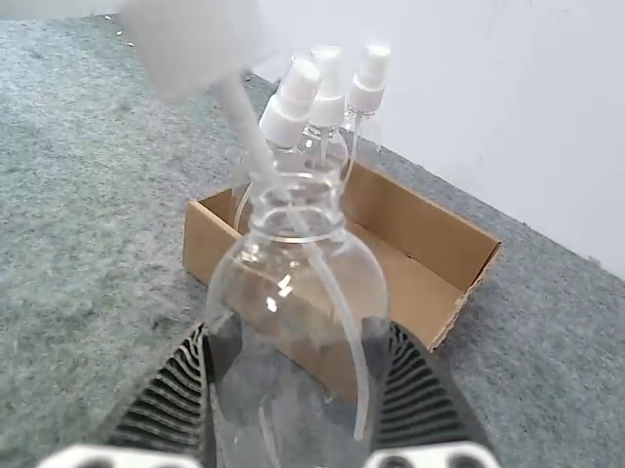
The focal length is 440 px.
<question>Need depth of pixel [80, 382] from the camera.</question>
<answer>approximately 234 mm</answer>
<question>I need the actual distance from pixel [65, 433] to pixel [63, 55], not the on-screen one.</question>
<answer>approximately 517 mm</answer>
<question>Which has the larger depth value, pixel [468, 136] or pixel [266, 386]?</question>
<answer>pixel [468, 136]</answer>
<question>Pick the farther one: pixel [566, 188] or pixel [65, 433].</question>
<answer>pixel [566, 188]</answer>
